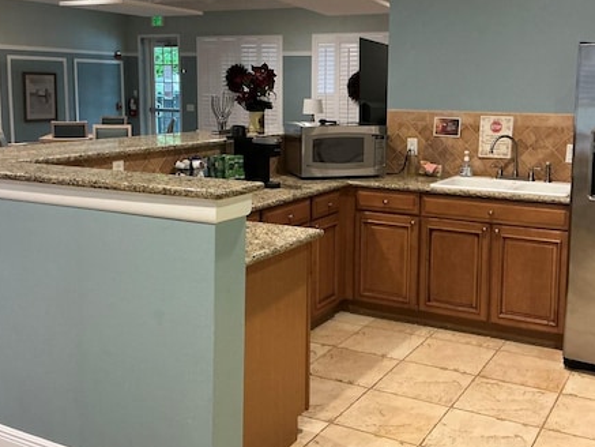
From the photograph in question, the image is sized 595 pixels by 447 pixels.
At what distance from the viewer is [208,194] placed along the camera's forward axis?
2219mm

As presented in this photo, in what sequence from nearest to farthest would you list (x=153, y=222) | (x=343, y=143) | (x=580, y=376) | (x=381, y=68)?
1. (x=153, y=222)
2. (x=580, y=376)
3. (x=343, y=143)
4. (x=381, y=68)

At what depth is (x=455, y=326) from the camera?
14.5 ft

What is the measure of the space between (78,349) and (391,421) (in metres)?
1.42

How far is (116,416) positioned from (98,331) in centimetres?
31

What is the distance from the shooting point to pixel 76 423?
2723 mm

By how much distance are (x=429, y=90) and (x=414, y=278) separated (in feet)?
4.24

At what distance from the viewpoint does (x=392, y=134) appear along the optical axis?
4907mm

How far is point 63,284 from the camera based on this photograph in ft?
8.68

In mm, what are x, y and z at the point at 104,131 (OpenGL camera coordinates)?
(-2269, 1086, -8429)

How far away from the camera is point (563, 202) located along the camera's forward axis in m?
3.84

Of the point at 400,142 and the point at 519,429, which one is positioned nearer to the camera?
the point at 519,429

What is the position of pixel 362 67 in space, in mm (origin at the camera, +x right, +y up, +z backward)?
(493, 1176, -5266)

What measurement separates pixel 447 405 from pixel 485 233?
1142 mm

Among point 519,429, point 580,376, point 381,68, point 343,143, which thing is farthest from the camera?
point 381,68

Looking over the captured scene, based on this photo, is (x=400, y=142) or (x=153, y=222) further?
(x=400, y=142)

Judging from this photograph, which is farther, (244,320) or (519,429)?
(519,429)

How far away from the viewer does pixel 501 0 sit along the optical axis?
4.36 meters

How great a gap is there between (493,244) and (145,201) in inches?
93.8

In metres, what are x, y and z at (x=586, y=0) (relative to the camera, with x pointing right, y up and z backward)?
(1.73, 1.34, -4.10)

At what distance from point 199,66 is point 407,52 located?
817 centimetres

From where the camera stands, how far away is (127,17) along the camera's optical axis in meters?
13.2

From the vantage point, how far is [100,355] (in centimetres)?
261
